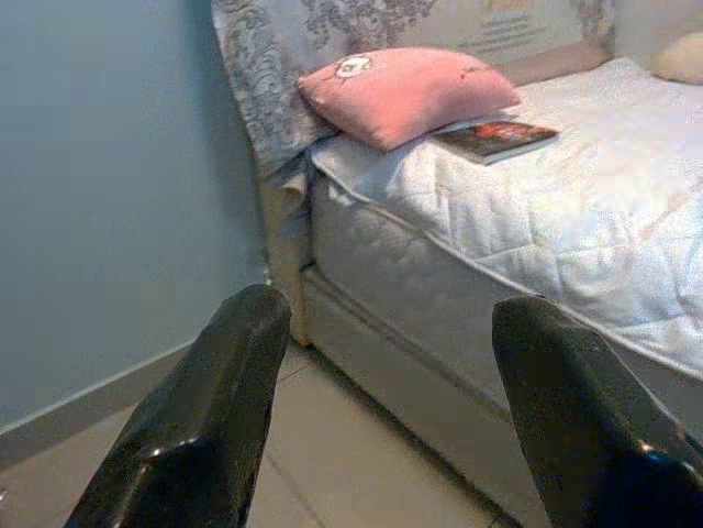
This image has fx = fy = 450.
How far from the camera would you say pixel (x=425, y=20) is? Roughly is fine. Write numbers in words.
one hundred one centimetres
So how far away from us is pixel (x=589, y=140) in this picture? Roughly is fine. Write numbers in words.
seventy-seven centimetres
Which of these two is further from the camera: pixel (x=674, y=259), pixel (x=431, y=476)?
pixel (x=431, y=476)
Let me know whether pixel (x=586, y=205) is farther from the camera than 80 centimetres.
no
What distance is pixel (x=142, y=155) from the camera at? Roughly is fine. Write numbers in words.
eighty-seven centimetres
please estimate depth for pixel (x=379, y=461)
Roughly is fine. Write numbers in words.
eighty-nine centimetres
